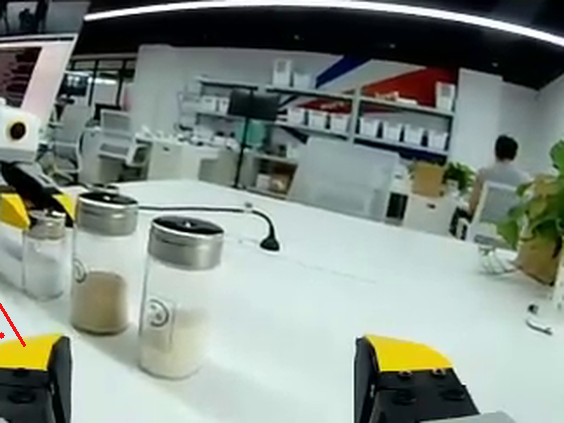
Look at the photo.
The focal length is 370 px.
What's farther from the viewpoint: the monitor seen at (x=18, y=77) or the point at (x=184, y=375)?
The monitor seen at (x=18, y=77).
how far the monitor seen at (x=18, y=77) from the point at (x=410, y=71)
5.36 m.
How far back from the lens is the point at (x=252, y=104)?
4.16 m.
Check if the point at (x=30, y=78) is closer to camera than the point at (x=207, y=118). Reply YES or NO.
YES.
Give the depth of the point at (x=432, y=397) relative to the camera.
0.08 m.
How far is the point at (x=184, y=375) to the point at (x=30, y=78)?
0.73 m.
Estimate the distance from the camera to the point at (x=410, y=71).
4.99 m.
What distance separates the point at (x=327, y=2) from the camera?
3.36 m.
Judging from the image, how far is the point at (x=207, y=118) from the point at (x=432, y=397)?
5.60 m.
